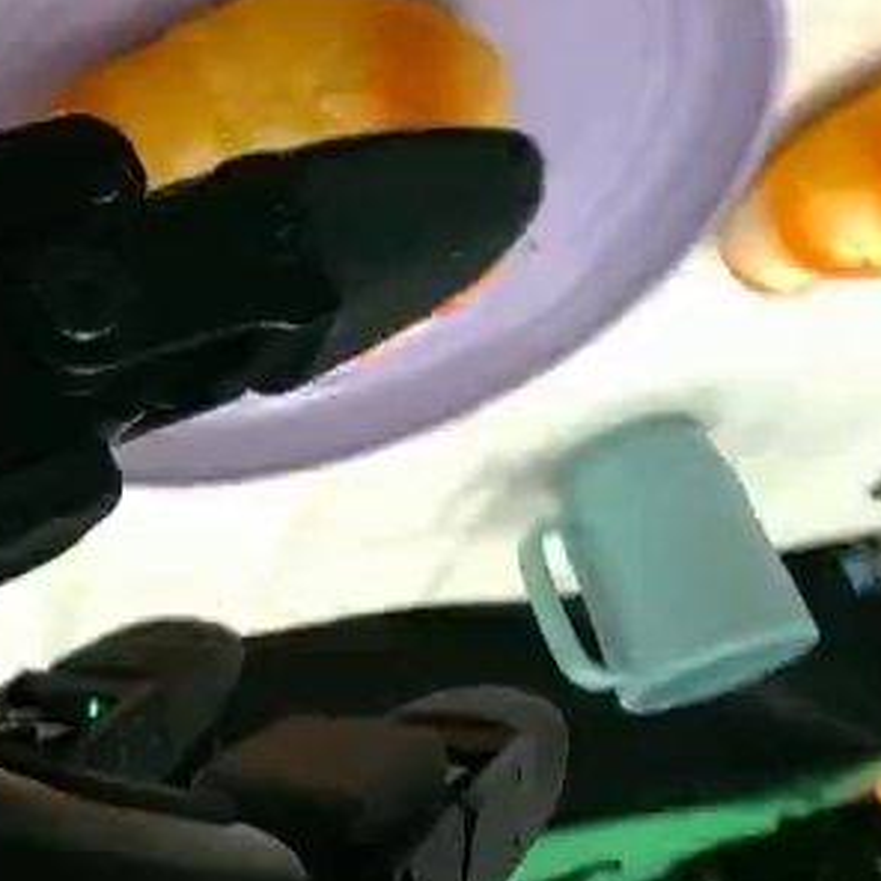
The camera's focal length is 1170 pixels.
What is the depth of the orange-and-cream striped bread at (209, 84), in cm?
21.0
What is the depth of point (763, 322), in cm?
39.6
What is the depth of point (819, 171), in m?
0.286
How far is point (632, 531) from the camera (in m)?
0.433
